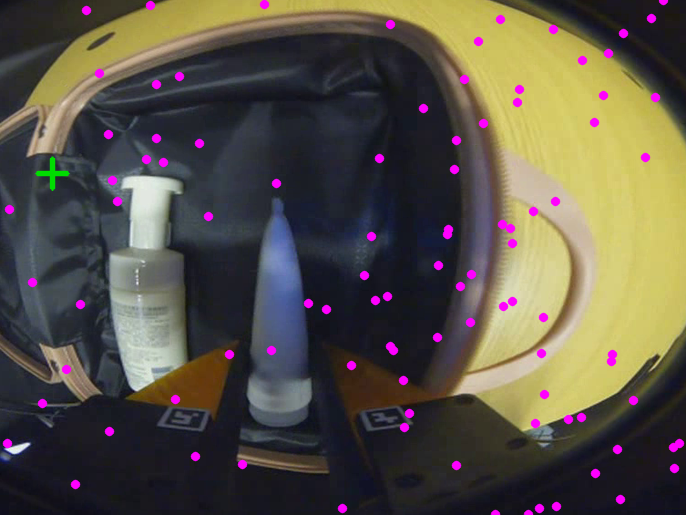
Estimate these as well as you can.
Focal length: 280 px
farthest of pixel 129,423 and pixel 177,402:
Pixel 177,402.
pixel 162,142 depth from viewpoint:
16.2 cm.
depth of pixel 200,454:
4.5 cm.
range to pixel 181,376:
9.4 cm.
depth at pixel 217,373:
10.4 cm.
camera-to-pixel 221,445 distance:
5.4 cm.
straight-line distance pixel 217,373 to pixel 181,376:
1.7 cm.
